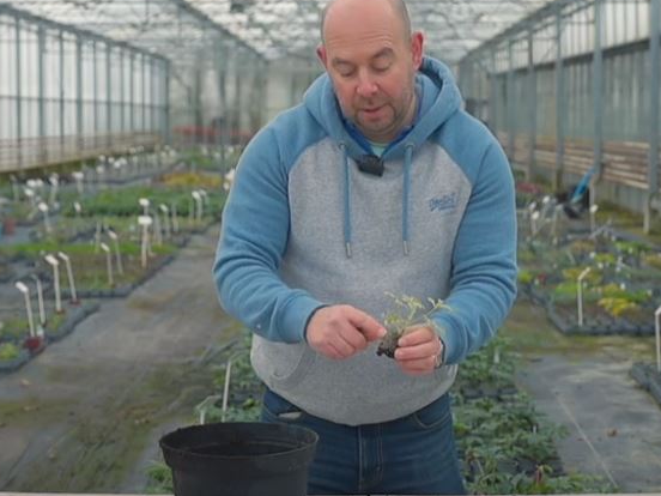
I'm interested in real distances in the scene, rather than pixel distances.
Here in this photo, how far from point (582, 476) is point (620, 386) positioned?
271 centimetres

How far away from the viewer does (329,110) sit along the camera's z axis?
2645mm

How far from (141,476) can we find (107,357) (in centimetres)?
322

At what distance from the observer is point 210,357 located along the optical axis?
940 cm

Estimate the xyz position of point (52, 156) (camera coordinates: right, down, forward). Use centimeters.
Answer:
(-707, -233, 3380)

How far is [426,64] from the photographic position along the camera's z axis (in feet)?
9.47

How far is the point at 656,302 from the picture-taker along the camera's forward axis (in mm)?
11536

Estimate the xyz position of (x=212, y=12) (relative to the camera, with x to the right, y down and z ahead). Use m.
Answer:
(-3.03, -6.05, 34.10)

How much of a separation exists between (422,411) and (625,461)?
4.06 m

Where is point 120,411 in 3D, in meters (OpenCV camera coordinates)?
(-1.23, 0.96, 7.82)

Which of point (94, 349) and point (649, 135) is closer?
point (94, 349)

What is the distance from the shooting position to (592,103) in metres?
26.0

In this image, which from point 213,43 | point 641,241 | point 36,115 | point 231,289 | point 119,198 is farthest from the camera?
point 213,43

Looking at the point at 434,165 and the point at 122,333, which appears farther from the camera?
the point at 122,333

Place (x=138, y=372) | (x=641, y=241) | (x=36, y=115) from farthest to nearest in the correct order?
(x=36, y=115), (x=641, y=241), (x=138, y=372)

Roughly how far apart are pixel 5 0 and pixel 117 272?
1578cm

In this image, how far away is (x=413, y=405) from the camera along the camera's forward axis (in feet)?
9.14

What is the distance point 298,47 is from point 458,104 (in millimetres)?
46459

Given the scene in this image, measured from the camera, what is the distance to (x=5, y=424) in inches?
293

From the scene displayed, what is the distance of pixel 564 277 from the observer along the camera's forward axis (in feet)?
43.2

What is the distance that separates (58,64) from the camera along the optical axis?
35.9 metres

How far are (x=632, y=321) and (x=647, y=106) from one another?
36.8 ft

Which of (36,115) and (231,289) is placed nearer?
(231,289)
